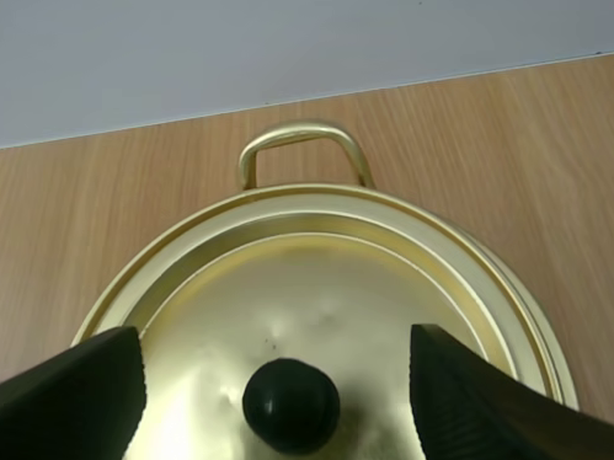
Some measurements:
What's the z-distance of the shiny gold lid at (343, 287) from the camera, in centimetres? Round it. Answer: 18 centimetres.
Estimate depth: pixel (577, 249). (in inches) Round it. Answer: 9 inches.
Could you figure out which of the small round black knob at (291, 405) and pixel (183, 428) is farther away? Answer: Pixel (183, 428).
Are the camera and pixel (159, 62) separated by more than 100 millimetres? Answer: Yes.
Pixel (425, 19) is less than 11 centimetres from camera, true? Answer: No.
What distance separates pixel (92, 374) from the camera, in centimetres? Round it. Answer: 10 centimetres.
